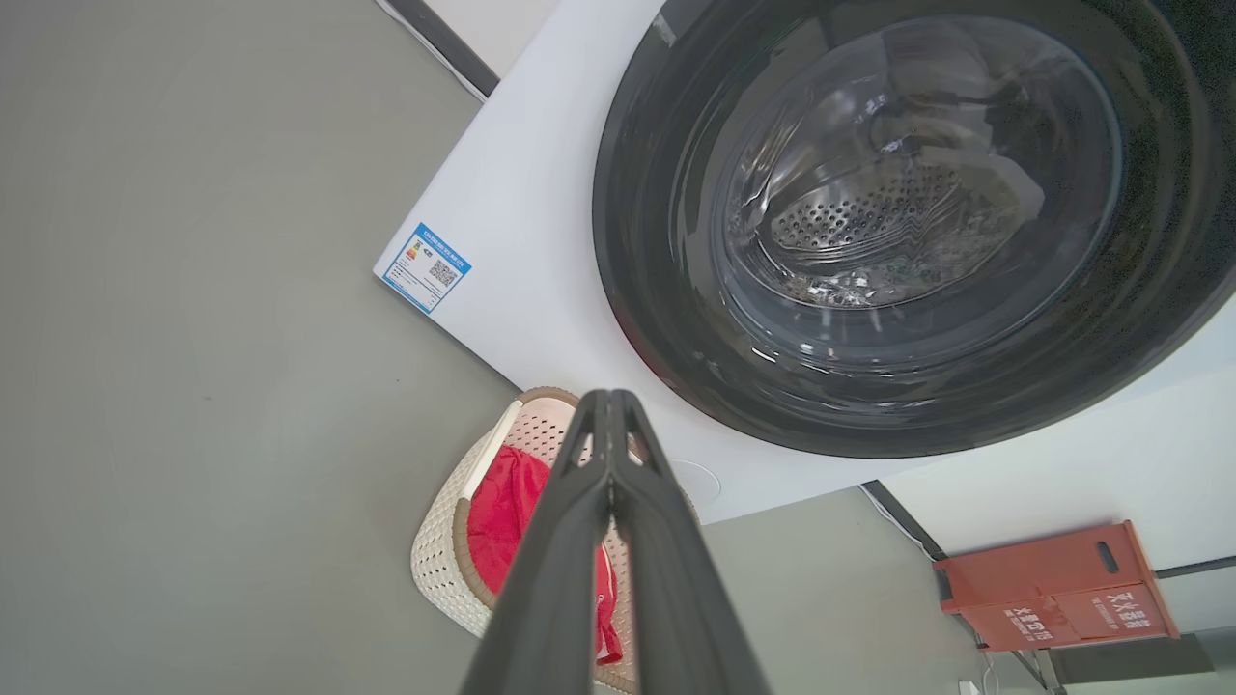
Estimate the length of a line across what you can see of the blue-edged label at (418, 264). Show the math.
Physical size ≈ 6.8 cm
Opposite edges: (402, 250), (448, 291)
Size in pixels = √((448 − 402)² + (291 − 250)²) = 62 px
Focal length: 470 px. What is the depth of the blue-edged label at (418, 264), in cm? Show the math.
Distance from the camera = focal length × physical size ÷ size in pixels = 470 × 6.8 ÷ 62 = 51.5 cm
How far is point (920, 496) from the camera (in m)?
1.213
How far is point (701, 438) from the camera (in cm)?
60.3
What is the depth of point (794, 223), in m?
0.444
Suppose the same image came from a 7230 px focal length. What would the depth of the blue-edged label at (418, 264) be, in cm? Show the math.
Distance from the camera = focal length × physical size ÷ size in pixels = 7230 × 6.8 ÷ 62 = 793.0 cm
